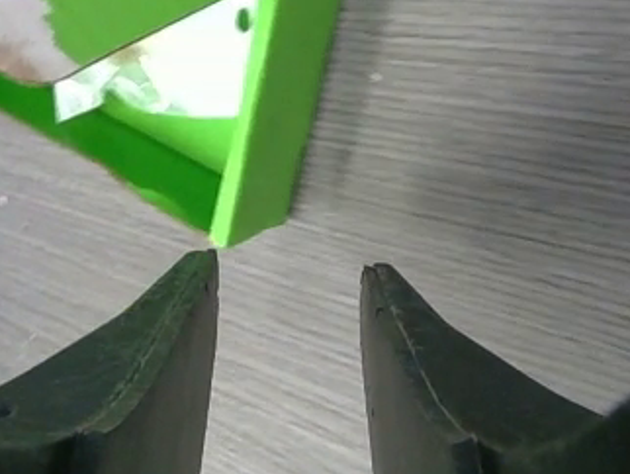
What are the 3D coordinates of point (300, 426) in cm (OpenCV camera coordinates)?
(-0.4, 4.9, 20.5)

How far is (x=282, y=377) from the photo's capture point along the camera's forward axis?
20.5cm

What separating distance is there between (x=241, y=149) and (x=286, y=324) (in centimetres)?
5.7

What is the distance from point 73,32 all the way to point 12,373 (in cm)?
21.4

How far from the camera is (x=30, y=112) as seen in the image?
0.211m

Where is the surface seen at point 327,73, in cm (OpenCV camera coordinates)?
(0.3, -3.7, 17.3)

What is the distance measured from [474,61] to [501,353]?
61 mm

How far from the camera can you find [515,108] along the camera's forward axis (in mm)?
149

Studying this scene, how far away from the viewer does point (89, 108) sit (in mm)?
207

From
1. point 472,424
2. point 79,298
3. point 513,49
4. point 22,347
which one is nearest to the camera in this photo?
point 472,424

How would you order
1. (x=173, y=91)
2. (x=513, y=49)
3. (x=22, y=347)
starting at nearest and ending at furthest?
(x=513, y=49), (x=173, y=91), (x=22, y=347)

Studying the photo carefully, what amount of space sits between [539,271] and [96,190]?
13.8cm

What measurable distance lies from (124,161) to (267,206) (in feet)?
0.141

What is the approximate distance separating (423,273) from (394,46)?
50 mm

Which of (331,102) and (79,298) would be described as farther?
(79,298)

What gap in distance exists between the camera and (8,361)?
28.9 centimetres

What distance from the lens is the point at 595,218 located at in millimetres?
145

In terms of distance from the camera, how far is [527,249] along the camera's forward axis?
6.11 inches

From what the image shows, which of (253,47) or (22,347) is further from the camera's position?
(22,347)

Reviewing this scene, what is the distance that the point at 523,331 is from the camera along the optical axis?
0.526 feet

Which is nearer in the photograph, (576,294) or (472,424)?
(472,424)

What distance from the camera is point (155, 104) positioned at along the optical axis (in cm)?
19.8

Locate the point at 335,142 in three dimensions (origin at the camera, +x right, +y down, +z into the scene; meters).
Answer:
(0.005, -0.022, 0.177)
